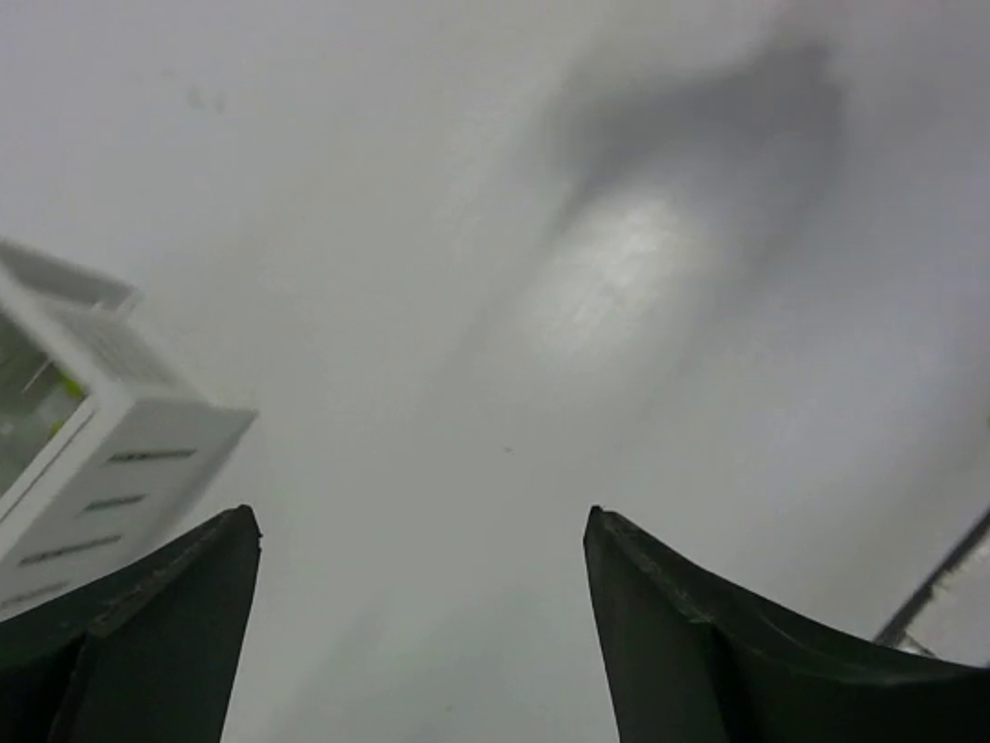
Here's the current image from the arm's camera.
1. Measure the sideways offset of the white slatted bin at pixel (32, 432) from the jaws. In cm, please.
21.4 centimetres to the left
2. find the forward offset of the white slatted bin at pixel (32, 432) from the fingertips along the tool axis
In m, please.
0.167 metres
